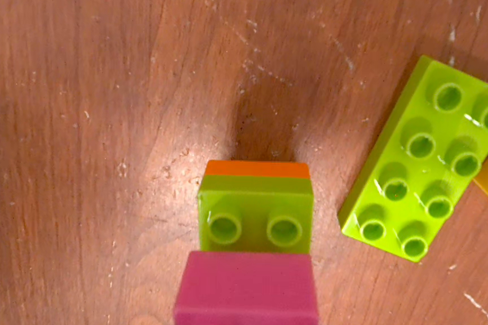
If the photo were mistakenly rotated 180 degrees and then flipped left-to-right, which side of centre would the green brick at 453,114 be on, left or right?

right

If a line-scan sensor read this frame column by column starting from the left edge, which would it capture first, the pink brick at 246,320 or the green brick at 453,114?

the pink brick

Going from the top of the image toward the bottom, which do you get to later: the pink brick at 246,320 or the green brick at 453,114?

the pink brick

